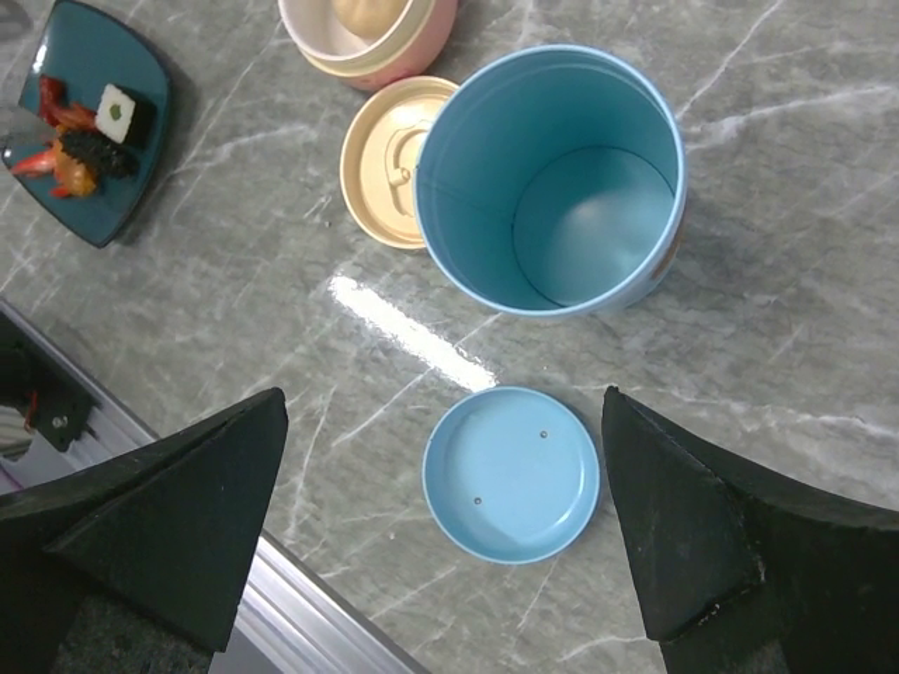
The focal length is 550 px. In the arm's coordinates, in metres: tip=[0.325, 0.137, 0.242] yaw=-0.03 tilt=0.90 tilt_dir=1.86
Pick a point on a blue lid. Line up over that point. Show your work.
Blue lid: pixel (510, 471)
Spot straight below the gripper: (585, 351)
Gap right in the image ~ -0.048 m
Gap up in the image ~ -0.081 m
Image right, in the arm's axes = (cos(yaw), sin(yaw)) = (cos(-0.03), sin(-0.03)) = (1.000, -0.030)
Image up, in the arm's axes = (-sin(yaw), cos(yaw)) = (0.030, 1.000)
Move = gap right * image right + gap up * image up = -0.048 * (1.000, -0.030) + (-0.081) * (0.030, 1.000) = (-0.050, -0.080) m
New position = tip + move = (0.325, 0.137) + (-0.050, -0.080) = (0.275, 0.057) m
Length of the move = sqrt((-0.050)**2 + (-0.080)**2) = 0.094 m
Lined up before moving (within 0.02 m)? 0.094 >= 0.02, so no
